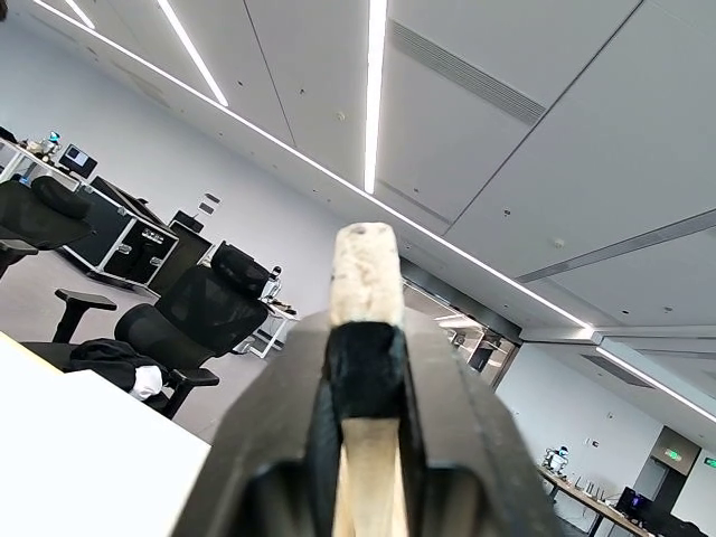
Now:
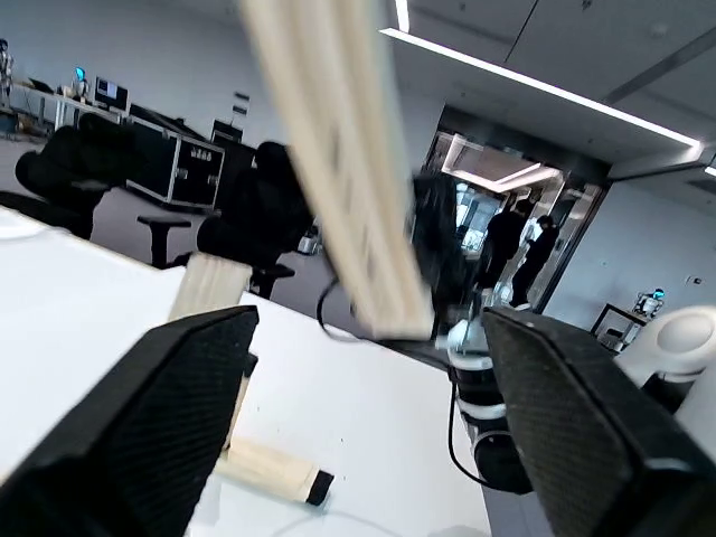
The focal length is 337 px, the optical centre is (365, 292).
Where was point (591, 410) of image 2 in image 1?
on the gripper
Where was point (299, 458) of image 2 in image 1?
out of view
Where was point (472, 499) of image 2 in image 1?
out of view
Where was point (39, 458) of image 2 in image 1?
on the gripper
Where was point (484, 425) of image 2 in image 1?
out of view
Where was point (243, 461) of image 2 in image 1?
out of view
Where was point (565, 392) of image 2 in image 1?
on the gripper
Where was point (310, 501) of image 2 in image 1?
out of view
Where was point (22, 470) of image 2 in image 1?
on the gripper
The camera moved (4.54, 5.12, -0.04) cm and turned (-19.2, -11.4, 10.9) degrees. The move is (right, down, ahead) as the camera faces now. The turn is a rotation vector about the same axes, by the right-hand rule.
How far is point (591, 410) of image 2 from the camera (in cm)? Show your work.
Same point in image 1: it moves with the camera, so can't triangulate
Depth by eye ≈ 5.4 cm
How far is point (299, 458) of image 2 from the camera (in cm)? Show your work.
Same point in image 1: out of view, so can't triangulate
Depth by eye ≈ 40.0 cm
